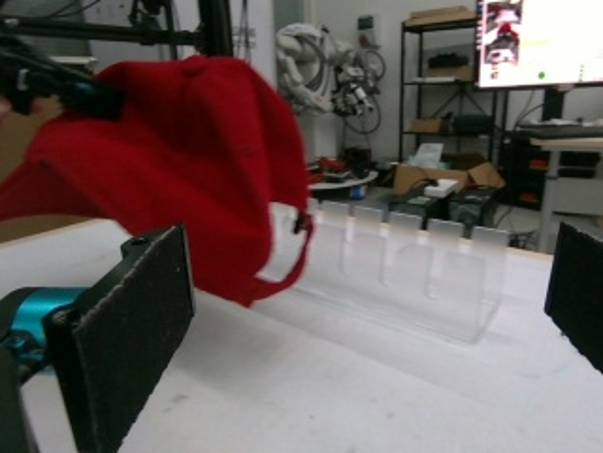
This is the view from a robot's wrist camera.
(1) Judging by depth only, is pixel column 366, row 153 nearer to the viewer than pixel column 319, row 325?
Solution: nope
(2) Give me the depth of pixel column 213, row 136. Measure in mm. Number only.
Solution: 251
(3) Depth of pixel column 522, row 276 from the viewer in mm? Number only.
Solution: 379
